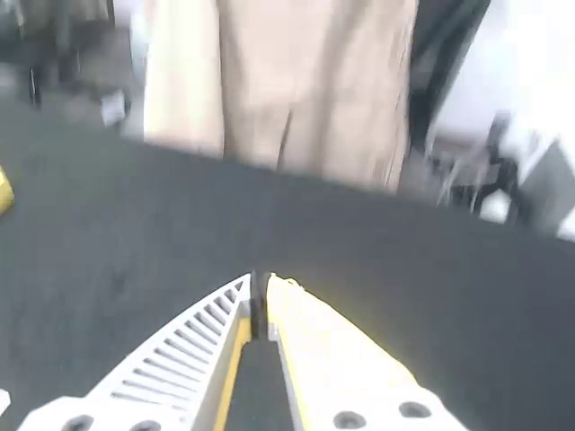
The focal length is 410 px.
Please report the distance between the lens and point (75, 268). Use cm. around 39.3 cm
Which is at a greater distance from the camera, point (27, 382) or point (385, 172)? point (385, 172)
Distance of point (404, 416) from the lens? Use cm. around 7.2 cm
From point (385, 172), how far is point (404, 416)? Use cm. around 70.0 cm
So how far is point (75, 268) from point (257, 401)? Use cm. around 21.2 cm
